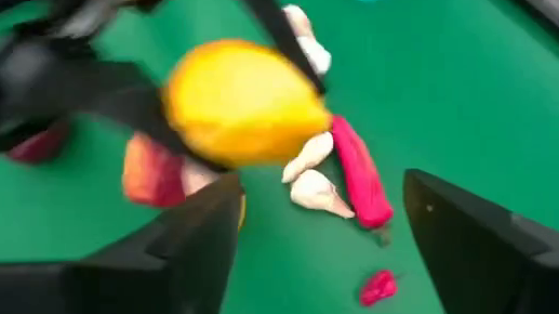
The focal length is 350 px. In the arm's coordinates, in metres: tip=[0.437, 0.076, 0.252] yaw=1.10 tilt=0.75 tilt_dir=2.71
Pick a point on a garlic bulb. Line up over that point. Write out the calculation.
Garlic bulb: pixel (313, 192)
Where the gripper would land: (307, 243)
Error right in the picture ~ 0.006 m
Error up in the picture ~ 0.046 m
Picture right, in the arm's axes = (cos(yaw), sin(yaw)) = (cos(1.10), sin(1.10)) = (0.454, 0.891)
Picture up, in the arm's axes = (-sin(yaw), cos(yaw)) = (-0.891, 0.454)
Move = error right * picture right + error up * picture up = 0.006 * (0.454, 0.891) + 0.046 * (-0.891, 0.454) = (-0.038, 0.026) m
New position = tip + move = (0.437, 0.076) + (-0.038, 0.026) = (0.399, 0.102) m
Distance to move = sqrt((-0.038)**2 + 0.026**2) = 0.046 m
Lined up already (within 0.02 m)? 0.046 >= 0.02, so no
